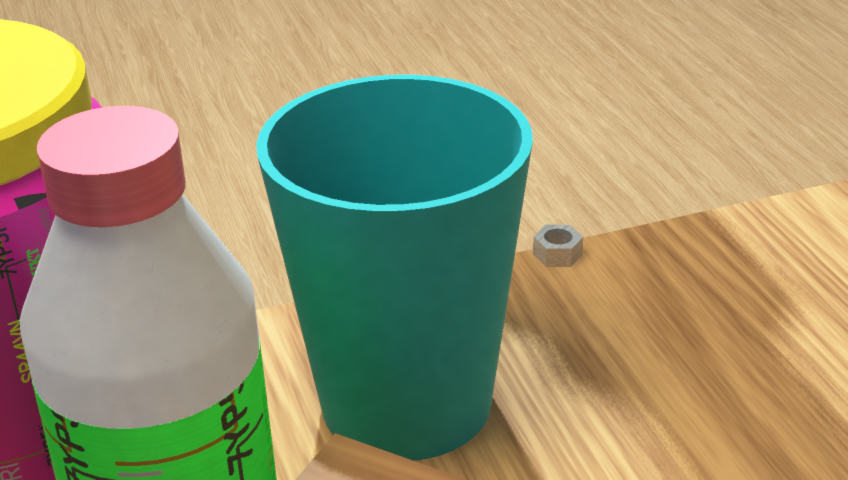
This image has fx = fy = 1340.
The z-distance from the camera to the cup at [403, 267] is 36.1cm.
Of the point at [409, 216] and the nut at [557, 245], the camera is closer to the point at [409, 216].
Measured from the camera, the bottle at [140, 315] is 29.0cm away.
